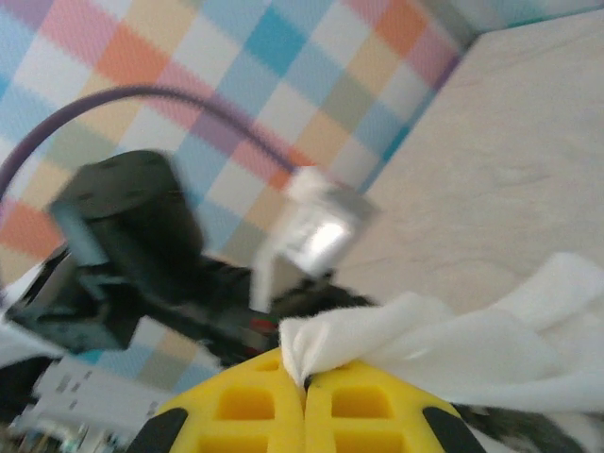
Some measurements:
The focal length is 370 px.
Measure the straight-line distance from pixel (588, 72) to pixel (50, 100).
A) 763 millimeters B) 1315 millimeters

A) 763 millimeters

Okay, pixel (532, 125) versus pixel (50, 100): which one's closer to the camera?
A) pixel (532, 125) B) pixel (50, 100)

A) pixel (532, 125)

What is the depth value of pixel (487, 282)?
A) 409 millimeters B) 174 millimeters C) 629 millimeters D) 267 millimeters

A) 409 millimeters

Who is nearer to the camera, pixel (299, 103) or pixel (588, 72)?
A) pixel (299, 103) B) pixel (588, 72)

B) pixel (588, 72)

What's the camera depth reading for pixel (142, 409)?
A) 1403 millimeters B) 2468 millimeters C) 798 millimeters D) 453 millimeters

D) 453 millimeters

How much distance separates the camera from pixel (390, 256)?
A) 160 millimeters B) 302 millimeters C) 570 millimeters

C) 570 millimeters

